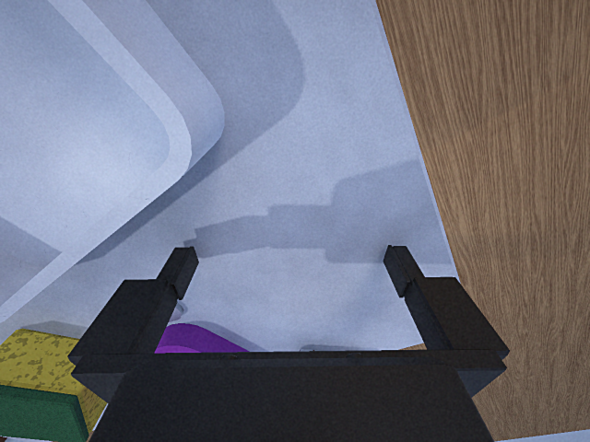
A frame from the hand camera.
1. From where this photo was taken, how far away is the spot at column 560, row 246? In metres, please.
1.035 metres.
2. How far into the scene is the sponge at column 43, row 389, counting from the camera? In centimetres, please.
14.5 centimetres.
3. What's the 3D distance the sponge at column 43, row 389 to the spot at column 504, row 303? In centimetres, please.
176.1 centimetres.
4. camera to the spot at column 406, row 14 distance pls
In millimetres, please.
595 millimetres.
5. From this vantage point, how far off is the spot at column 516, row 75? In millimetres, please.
671 millimetres.
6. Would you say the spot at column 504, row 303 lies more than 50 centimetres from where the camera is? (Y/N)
Y.
